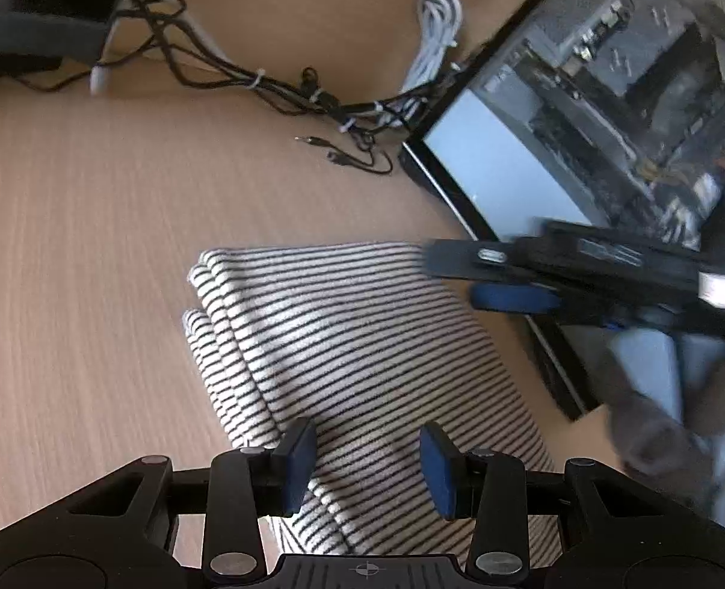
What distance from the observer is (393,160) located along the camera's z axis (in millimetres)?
492

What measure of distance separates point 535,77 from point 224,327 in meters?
0.390

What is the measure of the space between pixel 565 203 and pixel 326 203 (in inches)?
8.35

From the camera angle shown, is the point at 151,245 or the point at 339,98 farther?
the point at 339,98

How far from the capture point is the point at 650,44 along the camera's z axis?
11.41 inches

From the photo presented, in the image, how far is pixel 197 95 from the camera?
34.6 cm

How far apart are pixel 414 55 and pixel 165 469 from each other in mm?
512

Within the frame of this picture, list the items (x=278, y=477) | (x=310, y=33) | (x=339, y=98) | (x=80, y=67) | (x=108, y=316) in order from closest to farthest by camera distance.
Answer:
(x=278, y=477), (x=108, y=316), (x=80, y=67), (x=310, y=33), (x=339, y=98)

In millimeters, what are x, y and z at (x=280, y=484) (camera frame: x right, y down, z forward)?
(-19, 44, 95)

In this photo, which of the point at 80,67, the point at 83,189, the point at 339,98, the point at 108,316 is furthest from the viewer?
the point at 339,98

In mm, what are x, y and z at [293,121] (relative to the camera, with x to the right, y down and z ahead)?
(-67, -171, 411)

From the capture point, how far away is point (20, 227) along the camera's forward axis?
175 mm

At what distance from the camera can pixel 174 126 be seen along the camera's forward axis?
301 millimetres

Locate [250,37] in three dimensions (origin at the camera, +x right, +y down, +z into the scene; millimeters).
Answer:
(-109, -252, 372)

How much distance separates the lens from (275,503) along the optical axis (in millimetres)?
95

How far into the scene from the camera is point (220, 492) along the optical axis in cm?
7.9

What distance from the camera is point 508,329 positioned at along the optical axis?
15.50 inches

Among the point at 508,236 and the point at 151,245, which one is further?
the point at 508,236

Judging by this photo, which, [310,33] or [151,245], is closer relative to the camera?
[151,245]

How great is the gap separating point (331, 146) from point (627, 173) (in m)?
0.277

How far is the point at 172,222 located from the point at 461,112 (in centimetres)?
33.8

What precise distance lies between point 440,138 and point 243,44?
233mm

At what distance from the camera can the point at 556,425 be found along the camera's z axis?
0.344 m
